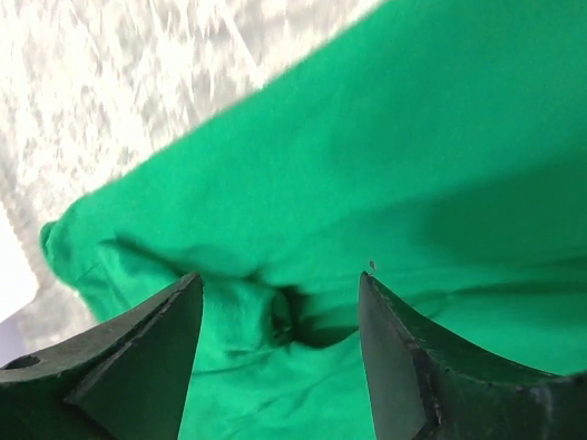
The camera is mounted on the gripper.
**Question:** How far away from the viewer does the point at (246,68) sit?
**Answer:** Approximately 0.202 m

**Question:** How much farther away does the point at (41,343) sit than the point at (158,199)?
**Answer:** Approximately 0.290 m

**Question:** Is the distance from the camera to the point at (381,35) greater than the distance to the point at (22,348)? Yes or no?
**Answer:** No

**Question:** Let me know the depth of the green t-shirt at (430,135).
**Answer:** Approximately 0.154 m

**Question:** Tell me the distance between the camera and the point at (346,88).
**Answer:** Approximately 0.167 m

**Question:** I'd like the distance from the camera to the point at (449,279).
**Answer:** Approximately 0.165 m

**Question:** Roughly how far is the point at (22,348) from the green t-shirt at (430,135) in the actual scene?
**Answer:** Approximately 0.674 m

